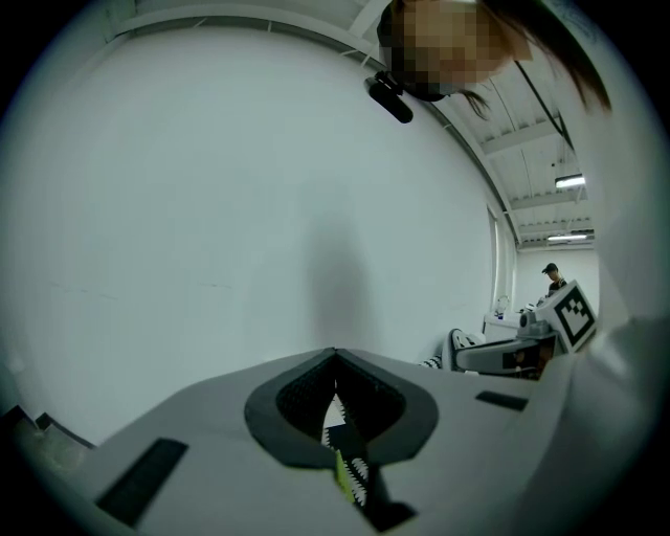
Prompt: Which is farther out, point (x=296, y=169) or point (x=226, y=304)?
Response: point (x=296, y=169)

Prompt: Please identify which of point (x=405, y=333) and point (x=220, y=203) is nearest the camera.
Response: point (x=220, y=203)

Prompt: Please verify whether the lens is less than 1000mm from point (x=354, y=330). Yes or no?
Response: yes

Prompt: If I'm looking through this camera, how far away is point (x=382, y=157)?
Response: 648mm

Prompt: Tell me if point (x=472, y=313) is beyond 2500mm from the camera. Yes or no?
Response: no

